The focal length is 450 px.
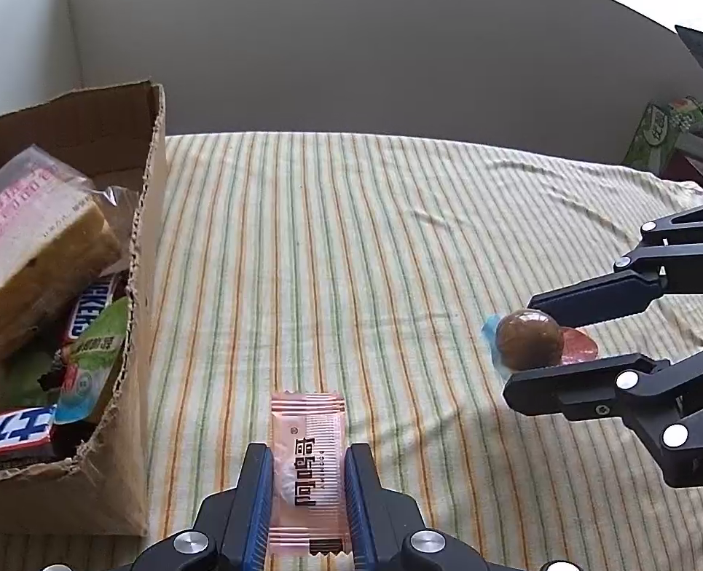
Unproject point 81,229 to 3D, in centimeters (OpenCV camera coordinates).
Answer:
(-10.2, -2.5, 14.9)

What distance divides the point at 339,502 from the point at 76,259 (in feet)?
0.426

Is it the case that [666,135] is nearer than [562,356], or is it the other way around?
[562,356]

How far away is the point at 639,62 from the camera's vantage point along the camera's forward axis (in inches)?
27.00

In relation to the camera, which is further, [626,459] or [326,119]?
[326,119]

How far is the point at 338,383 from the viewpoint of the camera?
0.579 ft

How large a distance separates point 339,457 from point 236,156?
0.234m

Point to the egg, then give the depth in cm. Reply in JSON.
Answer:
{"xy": [527, 337], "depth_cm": 17.0}

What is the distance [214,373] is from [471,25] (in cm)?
71.3

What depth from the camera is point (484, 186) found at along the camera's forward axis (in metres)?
0.306

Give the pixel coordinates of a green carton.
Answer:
(669, 130)

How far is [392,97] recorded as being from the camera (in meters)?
0.723

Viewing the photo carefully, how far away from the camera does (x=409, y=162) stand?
0.314 metres

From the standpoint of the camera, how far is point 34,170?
17.5cm

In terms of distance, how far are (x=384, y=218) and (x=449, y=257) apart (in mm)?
45

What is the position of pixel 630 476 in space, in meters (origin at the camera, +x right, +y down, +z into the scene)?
(0.127, 0.079, 0.159)

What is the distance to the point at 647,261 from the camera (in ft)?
0.538

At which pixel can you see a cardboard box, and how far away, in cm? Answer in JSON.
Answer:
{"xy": [114, 499], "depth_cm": 9.6}

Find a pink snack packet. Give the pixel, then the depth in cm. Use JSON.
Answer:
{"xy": [307, 432], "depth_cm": 12.3}

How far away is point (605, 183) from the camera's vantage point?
35.6cm

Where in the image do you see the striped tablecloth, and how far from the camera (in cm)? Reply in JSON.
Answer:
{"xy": [390, 237], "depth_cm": 24.9}

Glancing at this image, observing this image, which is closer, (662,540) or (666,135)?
(662,540)
